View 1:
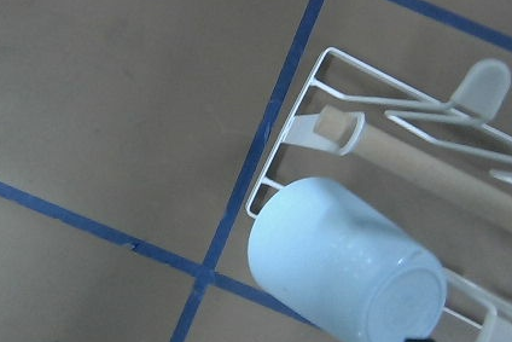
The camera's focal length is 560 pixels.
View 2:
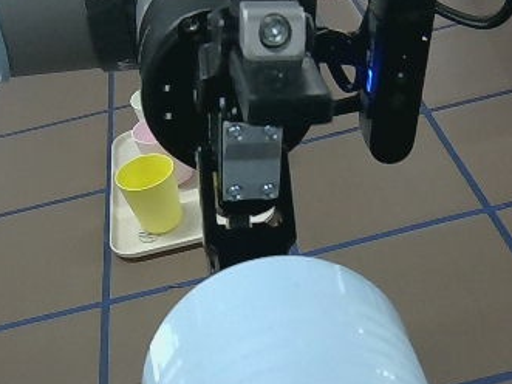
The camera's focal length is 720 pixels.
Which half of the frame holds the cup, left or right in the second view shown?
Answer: left
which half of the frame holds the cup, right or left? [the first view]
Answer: right
